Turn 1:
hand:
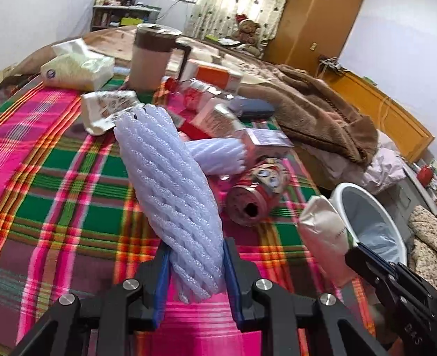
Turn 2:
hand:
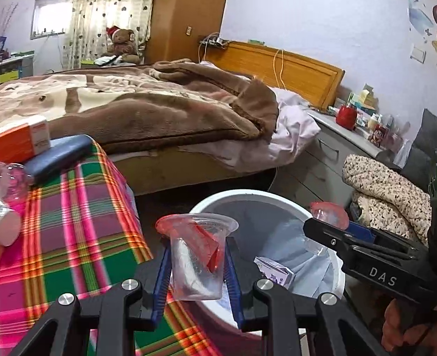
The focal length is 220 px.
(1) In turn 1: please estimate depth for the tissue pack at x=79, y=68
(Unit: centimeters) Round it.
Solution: Around 29 centimeters.
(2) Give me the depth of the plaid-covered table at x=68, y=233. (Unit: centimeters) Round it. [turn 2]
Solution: Around 21 centimeters.
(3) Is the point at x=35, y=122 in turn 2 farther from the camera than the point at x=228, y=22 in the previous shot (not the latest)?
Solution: Nope.
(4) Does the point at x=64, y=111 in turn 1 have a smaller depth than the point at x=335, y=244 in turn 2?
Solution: Nope.
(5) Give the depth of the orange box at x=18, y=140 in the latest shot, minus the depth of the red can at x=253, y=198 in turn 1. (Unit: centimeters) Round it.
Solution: 5 centimeters.
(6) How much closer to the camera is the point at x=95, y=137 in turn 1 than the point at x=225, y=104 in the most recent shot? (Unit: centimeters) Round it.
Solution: 75 centimeters.
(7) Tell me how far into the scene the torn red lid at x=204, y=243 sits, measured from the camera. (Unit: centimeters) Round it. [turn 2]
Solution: Around 11 centimeters.
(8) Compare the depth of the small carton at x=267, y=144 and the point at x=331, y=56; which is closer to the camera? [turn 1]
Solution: The small carton at x=267, y=144.
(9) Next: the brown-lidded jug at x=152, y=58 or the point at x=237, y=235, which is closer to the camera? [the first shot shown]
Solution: The point at x=237, y=235.
